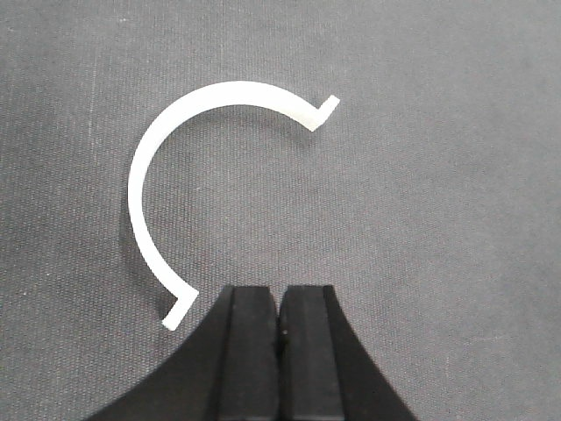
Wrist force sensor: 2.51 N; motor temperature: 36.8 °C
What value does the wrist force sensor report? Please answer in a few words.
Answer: 2.51 N
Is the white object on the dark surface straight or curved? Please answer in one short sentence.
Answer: The white object is curved.
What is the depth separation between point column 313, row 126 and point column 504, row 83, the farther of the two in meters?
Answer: 0.064
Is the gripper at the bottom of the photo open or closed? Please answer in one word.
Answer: Closed
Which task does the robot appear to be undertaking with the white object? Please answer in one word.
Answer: Reaching
